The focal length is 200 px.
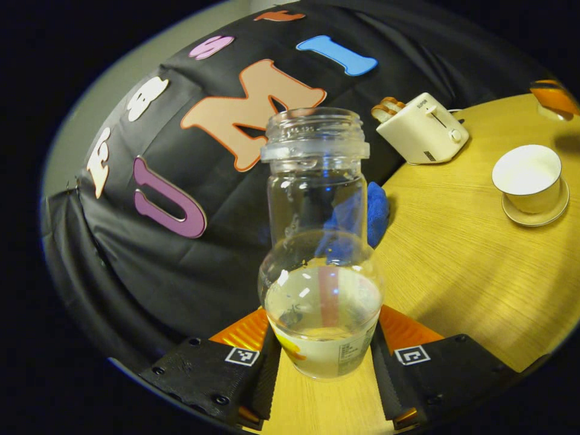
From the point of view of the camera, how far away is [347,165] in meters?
0.068

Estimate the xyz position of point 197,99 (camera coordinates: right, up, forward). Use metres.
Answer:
(-0.310, 0.404, 0.443)

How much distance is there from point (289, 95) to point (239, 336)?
1.851 ft

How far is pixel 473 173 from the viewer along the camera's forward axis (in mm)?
213

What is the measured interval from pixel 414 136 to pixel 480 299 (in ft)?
1.187

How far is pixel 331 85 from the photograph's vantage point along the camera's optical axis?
0.420 metres

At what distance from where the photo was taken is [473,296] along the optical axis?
10.4cm

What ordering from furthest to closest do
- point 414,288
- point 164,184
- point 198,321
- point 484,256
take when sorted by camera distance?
point 198,321, point 164,184, point 414,288, point 484,256

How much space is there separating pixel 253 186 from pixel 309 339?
1.525ft

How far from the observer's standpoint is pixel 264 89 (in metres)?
0.428

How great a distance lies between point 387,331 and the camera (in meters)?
0.080

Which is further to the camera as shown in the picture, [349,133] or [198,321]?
[198,321]

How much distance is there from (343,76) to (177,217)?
0.681m

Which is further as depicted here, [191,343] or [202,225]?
[202,225]

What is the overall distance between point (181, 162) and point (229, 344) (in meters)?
0.562

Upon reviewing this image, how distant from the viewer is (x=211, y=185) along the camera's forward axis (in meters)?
0.499

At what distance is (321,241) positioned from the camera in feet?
0.245

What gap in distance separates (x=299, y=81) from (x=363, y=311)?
0.592m

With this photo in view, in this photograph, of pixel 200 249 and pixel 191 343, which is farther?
pixel 200 249

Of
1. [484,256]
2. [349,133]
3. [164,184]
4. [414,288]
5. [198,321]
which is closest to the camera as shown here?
[349,133]

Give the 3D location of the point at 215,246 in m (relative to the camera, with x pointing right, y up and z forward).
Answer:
(-0.226, -0.095, 0.550)

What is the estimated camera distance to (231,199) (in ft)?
1.671

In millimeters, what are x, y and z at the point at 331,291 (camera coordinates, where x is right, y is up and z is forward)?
(16, -34, 72)
